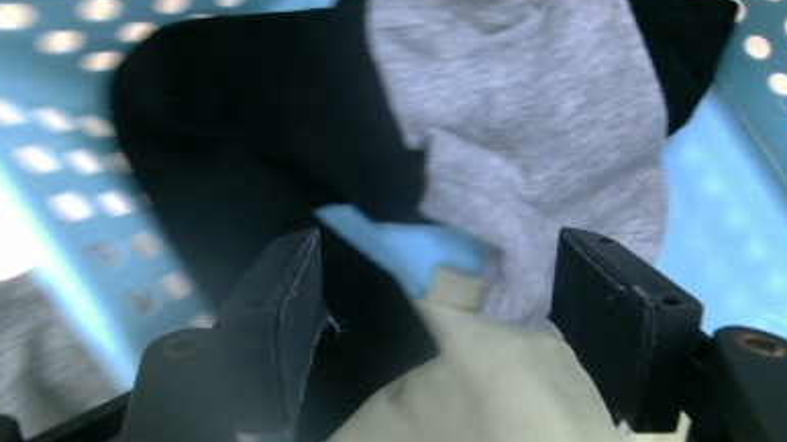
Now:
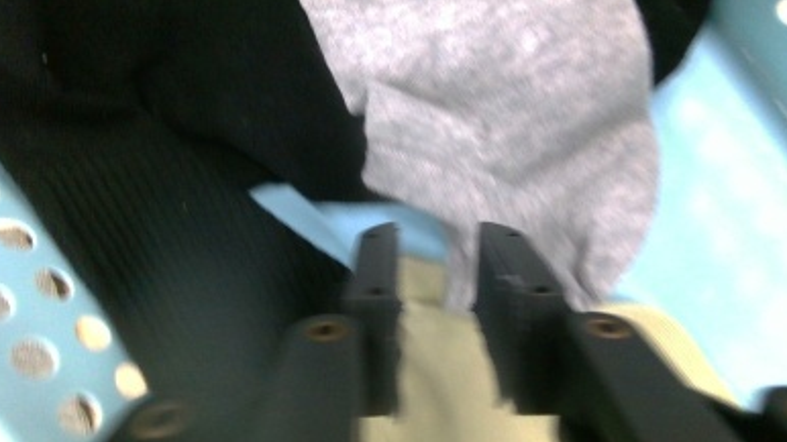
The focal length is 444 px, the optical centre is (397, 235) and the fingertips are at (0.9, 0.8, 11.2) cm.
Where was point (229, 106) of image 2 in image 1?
[303, 136]
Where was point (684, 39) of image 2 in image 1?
[692, 102]
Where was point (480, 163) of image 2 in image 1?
[522, 198]
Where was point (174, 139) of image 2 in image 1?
[255, 162]
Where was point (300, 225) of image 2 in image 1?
[358, 239]
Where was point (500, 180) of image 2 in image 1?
[537, 211]
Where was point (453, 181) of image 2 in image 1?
[498, 211]
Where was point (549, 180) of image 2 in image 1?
[576, 213]
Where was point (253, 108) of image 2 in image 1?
[326, 140]
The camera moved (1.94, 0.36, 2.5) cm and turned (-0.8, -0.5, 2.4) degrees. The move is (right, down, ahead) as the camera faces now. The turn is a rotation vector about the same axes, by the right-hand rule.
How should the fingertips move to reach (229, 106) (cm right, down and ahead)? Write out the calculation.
Same point in image 1: (303, 136)
Lens distortion: small
With the camera's turn undone = (303, 136) rotated by (0.8, 0.5, -2.4) degrees = (303, 134)
Shift in x = 303 − 229 = 74 px
Pixels from centre = 303 − 397 = -94 px
Depth = (focal length × move right − pixels from centre × move ahead) / shift = (444 × 1.94 − (-94) × 2.5) / 74 = (861.36 − (-235)) / 74 = 1096.36 / 74 = 14.8 cm
Right of the camera = (x − centre x) × depth / focal length = (229 − 397) × 14.8 / 444 = -5.6 cm
Down from the camera = (y − centre y) × depth / focal length = (106 − 235) × 14.8 / 444 = -4.3 cm
From the fingertips = (right, down, depth) − fingertips = (-5.6, -4.3, 14.8) − (0.9, 0.8, 11.2) = (-6.5, -5.1, 3.6) cm
Between the fingers? no
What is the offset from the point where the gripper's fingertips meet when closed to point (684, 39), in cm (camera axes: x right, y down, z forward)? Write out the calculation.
Same point in image 1: (692, 102)
Lens distortion: small
With the camera's turn undone = (692, 102) rotated by (0.8, 0.5, -2.4) degrees = (693, 82)
Shift in y = 82 − 39 = 43 px
Pixels from centre = 82 − 235 = -153 px
Depth = (focal length × move down − pixels from centre × move ahead) / shift = (444 × 0.36 − (-153) × 2.5) / 43 = (159.84 − (-382.5)) / 43 = 542.34 / 43 = 12.6 cm
Right of the camera = (x − centre x) × depth / focal length = (684 − 397) × 12.6 / 444 = 8.1 cm
Down from the camera = (y − centre y) × depth / focal length = (39 − 235) × 12.6 / 444 = -5.6 cm
From the fingertips = (right, down, depth) − fingertips = (8.1, -5.6, 12.6) − (0.9, 0.8, 11.2) = (7.2, -6.4, 1.4) cm
Between the fingers? no
